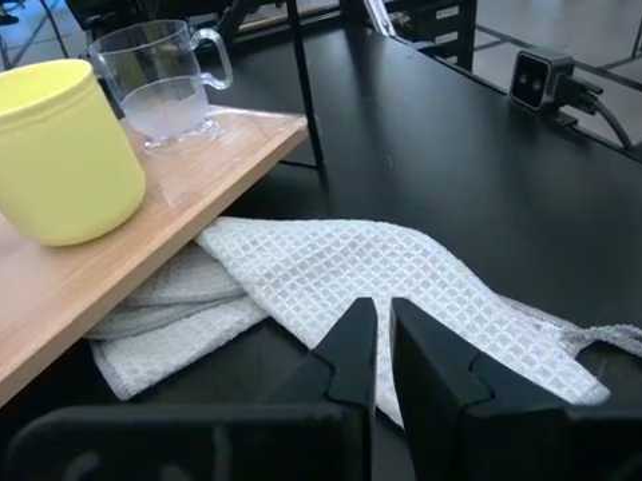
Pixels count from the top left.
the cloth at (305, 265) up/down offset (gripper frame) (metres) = 0.046 down
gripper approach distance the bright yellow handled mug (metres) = 0.134
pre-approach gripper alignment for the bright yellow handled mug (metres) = 0.176 to the left and 0.036 up
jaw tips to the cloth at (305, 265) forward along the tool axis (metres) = 0.147
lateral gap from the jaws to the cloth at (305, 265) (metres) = 0.033 to the left
